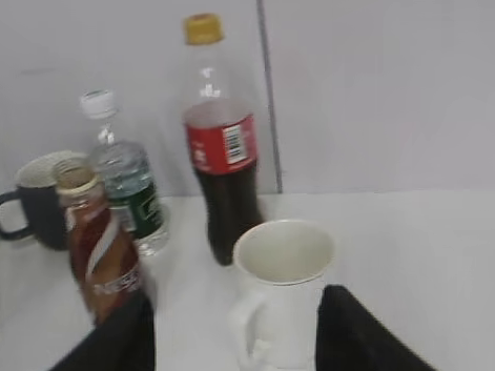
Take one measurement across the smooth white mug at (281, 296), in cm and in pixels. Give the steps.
Physical span ≈ 11.9 cm
Opposite edges: (278, 367), (285, 219)
Span in pixels = √((285 - 278)² + (367 - 219)²) = 148 px
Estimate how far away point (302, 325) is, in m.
0.379
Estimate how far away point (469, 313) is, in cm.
42.2
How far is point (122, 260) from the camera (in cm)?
43.0
